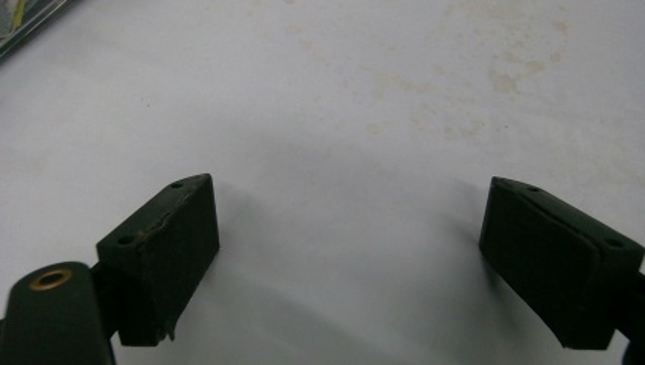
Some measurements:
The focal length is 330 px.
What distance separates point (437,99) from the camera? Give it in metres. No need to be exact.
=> 0.13
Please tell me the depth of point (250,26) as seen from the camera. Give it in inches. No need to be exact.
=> 6
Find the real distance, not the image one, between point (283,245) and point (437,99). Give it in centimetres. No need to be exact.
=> 8
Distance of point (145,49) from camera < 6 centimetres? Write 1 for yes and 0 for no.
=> 0
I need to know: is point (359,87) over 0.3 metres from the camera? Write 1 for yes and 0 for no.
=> 0
